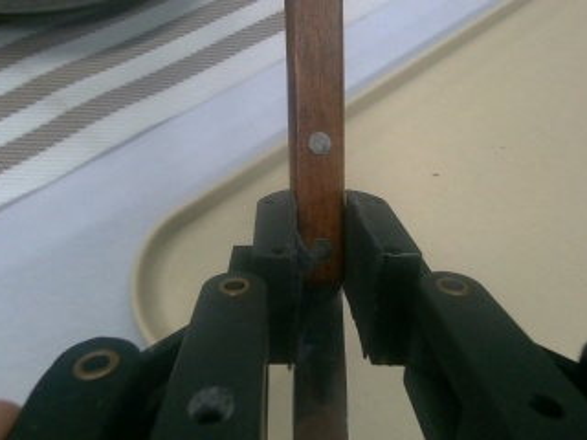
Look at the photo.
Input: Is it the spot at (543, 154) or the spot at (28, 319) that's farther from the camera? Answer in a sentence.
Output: The spot at (543, 154) is further away.
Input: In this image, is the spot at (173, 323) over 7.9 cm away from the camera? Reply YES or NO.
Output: YES
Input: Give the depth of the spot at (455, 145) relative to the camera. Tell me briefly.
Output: Close to 20.2 cm.
